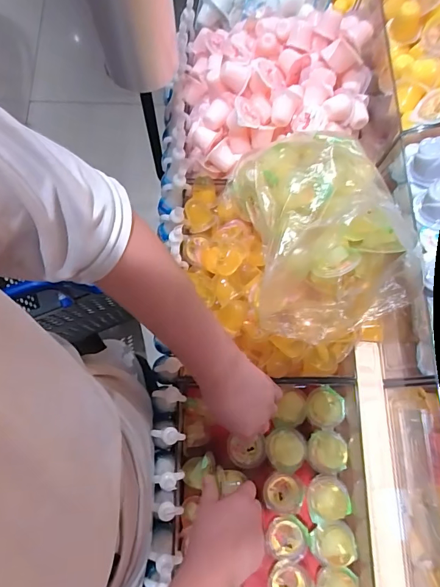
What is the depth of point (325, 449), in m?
0.530
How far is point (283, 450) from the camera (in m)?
0.530
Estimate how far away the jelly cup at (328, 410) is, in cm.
55.9
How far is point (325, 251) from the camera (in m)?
0.402
